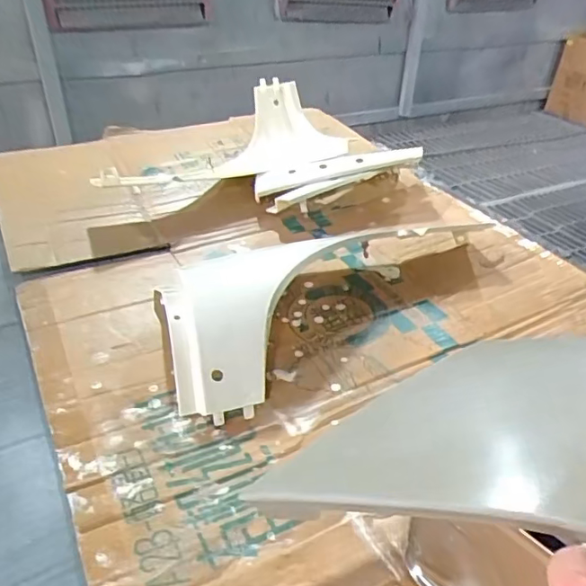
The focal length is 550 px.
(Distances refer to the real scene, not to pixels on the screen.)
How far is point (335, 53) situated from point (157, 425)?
6.969ft

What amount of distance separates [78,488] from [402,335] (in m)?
0.326

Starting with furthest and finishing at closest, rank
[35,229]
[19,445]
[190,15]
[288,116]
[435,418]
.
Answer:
[190,15] > [288,116] > [35,229] > [19,445] > [435,418]

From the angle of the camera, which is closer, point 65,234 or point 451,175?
point 65,234

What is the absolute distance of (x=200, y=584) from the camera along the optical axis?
1.138 feet

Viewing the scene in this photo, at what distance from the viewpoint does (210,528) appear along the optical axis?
380 millimetres

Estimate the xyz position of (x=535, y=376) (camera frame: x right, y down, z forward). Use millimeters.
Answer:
(162, 56, 371)

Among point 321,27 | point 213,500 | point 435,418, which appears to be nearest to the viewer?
point 435,418

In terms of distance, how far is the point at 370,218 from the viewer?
2.519 feet

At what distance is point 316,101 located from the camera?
7.954ft

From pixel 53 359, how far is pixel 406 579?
351 millimetres

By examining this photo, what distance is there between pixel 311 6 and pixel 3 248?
1.824 metres

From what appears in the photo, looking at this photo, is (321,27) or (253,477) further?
(321,27)

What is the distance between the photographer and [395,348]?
0.547 m

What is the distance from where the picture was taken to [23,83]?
1.910 m

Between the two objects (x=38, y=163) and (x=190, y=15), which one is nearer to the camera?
(x=38, y=163)

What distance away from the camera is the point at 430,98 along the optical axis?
2.628 m

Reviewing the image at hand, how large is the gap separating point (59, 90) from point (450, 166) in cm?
157.0

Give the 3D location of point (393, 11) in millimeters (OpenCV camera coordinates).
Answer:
(406, -1141, 2247)

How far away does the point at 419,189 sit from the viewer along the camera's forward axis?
0.827 m

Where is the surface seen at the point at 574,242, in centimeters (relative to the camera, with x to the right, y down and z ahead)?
(96.3, -17.4, 189.7)

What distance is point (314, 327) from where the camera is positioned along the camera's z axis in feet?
1.868

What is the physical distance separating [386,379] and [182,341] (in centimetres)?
18.9
